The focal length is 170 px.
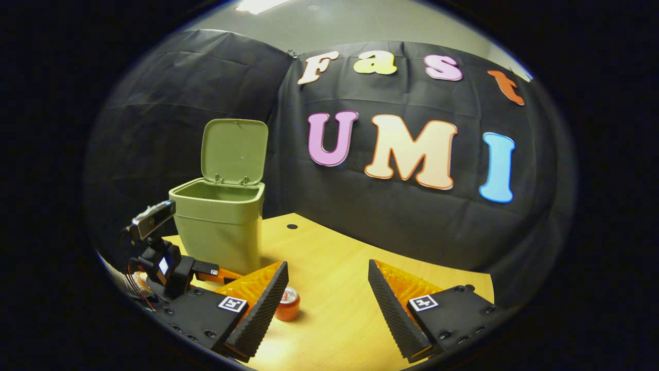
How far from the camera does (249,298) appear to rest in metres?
0.073

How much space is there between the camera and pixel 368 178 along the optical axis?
67.1 centimetres

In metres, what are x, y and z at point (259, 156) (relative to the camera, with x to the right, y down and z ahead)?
(-0.193, -0.106, 0.414)

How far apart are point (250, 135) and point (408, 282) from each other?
46.3cm

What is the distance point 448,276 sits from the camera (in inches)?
16.28

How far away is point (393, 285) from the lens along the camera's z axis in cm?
9.2

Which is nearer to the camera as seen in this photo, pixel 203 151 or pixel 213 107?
pixel 203 151

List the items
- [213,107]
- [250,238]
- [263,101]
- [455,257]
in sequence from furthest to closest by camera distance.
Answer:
[263,101]
[213,107]
[455,257]
[250,238]

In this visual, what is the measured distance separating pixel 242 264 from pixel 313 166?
0.671 meters

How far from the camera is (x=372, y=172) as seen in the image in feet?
2.156

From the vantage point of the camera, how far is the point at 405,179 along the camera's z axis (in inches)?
22.59

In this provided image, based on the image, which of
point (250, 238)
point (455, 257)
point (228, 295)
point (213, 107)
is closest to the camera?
point (228, 295)

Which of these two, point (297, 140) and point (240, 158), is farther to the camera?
point (297, 140)

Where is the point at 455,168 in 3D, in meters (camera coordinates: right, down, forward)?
(0.456, -0.090, 0.452)

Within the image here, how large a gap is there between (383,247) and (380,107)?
0.694 m

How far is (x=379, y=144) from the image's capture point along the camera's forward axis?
62.3cm

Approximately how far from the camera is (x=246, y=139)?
1.248 ft

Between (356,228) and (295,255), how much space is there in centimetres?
31.8

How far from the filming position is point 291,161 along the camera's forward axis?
37.54 inches

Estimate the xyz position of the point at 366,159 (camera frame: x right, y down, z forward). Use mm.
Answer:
(160, -150, 667)

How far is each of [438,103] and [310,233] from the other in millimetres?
888

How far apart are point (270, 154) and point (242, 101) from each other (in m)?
0.424

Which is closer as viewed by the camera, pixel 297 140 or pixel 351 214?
pixel 351 214
